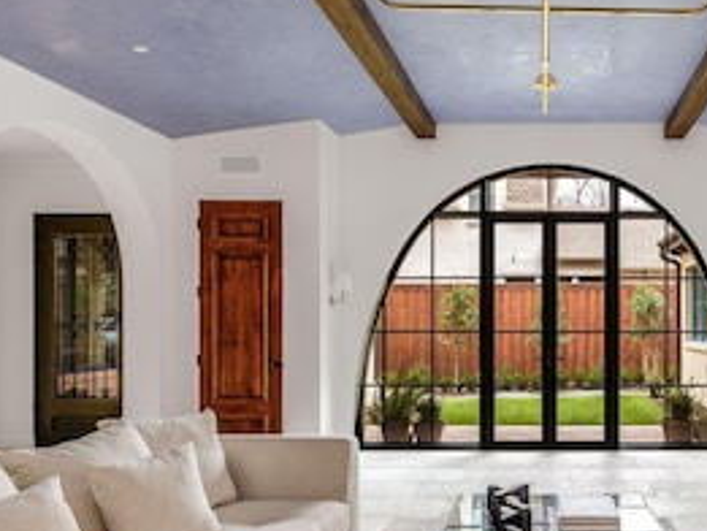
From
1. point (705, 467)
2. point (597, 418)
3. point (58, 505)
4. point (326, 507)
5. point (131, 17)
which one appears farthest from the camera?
point (597, 418)

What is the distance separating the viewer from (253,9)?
4580 millimetres

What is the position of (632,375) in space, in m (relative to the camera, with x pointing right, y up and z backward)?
(2.71, -1.06, -7.56)

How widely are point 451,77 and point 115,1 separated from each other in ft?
7.09

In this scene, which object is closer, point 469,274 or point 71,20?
point 71,20

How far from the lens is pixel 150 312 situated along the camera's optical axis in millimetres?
6877

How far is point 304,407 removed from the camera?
664 cm

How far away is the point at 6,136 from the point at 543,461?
17.0 ft

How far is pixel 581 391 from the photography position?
769cm

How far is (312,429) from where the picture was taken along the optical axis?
660 cm

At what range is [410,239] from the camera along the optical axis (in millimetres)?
7140

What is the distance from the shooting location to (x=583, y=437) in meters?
7.70

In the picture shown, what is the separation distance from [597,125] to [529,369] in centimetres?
247

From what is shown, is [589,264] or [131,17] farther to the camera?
[589,264]

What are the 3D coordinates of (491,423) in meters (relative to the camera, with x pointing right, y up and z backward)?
(1.36, -1.55, -7.85)

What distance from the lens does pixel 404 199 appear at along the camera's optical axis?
23.5 feet

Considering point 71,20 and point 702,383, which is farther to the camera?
point 702,383

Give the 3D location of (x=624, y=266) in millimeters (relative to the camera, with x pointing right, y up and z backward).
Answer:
(2628, -2, -7629)

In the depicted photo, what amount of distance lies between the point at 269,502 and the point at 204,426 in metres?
0.47

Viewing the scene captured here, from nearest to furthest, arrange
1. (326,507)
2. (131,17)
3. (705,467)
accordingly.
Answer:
(326,507), (131,17), (705,467)

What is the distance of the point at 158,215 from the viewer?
6.86m

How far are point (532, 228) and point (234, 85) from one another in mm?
3356

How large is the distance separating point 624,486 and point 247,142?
13.1 ft
